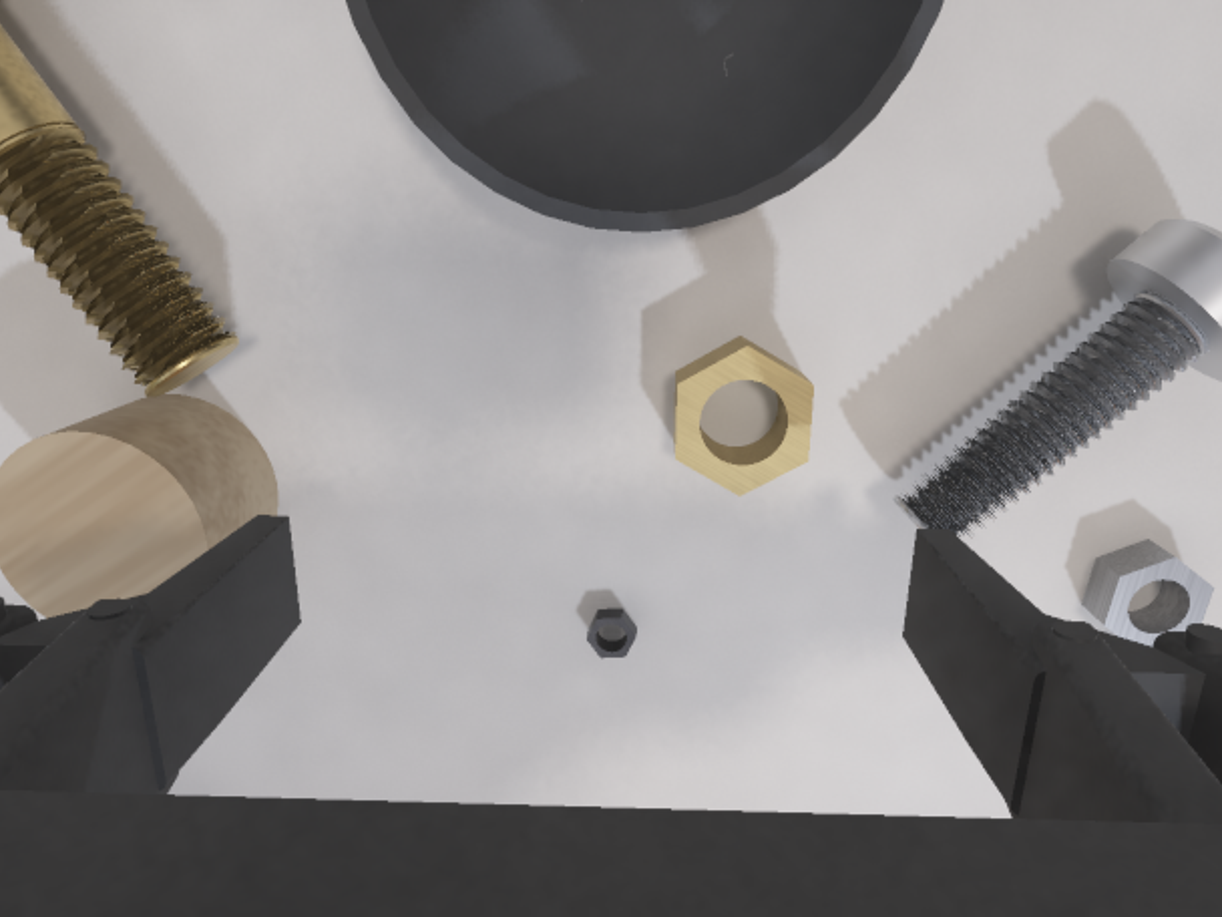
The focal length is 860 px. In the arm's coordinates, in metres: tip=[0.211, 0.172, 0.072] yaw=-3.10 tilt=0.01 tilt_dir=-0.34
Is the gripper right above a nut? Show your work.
Nut: pixel (760, 453)
Spot straight below the gripper: (611, 488)
Gap right in the image: about 0.030 m
Gap up in the image: about 0.011 m
Image right, in the arm's axes = (cos(yaw), sin(yaw)) = (cos(-3.10), sin(-3.10)) = (-0.999, -0.042)
Image up, in the arm's axes = (-sin(yaw), cos(yaw)) = (0.042, -0.999)
Move = gap right * image right + gap up * image up = 0.030 * (-0.999, -0.042) + 0.011 * (0.042, -0.999) = (-0.030, -0.012) m
Target = tip + move = (0.211, 0.172) + (-0.030, -0.012) = (0.181, 0.160) m
Length of the move = sqrt((-0.030)^2 + (-0.012)^2) = 0.032 m
Lined up (within 0.02 m)? 0.032 >= 0.02, so no
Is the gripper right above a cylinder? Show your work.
Cylinder: pixel (123, 501)
Spot straight below the gripper: (611, 488)
Gap right in the image: about -0.087 m
Gap up in the image: about 0.006 m
Image right, in the arm's axes = (cos(yaw), sin(yaw)) = (cos(-3.10), sin(-3.10)) = (-0.999, -0.042)
Image up, in the arm's axes = (-sin(yaw), cos(yaw)) = (0.042, -0.999)
Move = gap right * image right + gap up * image up = -0.087 * (-0.999, -0.042) + 0.006 * (0.042, -0.999) = (0.087, -0.002) m
Target = tip + move = (0.211, 0.172) + (0.087, -0.002) = (0.298, 0.170) m
Length of the move = sqrt(0.087^2 + (-0.002)^2) = 0.087 m
Lined up (within 0.02 m)? 0.087 >= 0.02, so no
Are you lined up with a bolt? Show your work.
Bolt: pixel (1108, 373)
Spot straight below the gripper: (611, 488)
Gap right in the image: about 0.088 m
Gap up in the image: about 0.030 m
Image right, in the arm's axes = (cos(yaw), sin(yaw)) = (cos(-3.10), sin(-3.10)) = (-0.999, -0.042)
Image up, in the arm's axes = (-sin(yaw), cos(yaw)) = (0.042, -0.999)
Move = gap right * image right + gap up * image up = 0.088 * (-0.999, -0.042) + 0.030 * (0.042, -0.999) = (-0.087, -0.034) m
Target = tip + move = (0.211, 0.172) + (-0.087, -0.034) = (0.124, 0.138) m
Length of the move = sqrt((-0.087)^2 + (-0.034)^2) = 0.093 m
Lined up (within 0.02 m)? 0.093 >= 0.02, so no
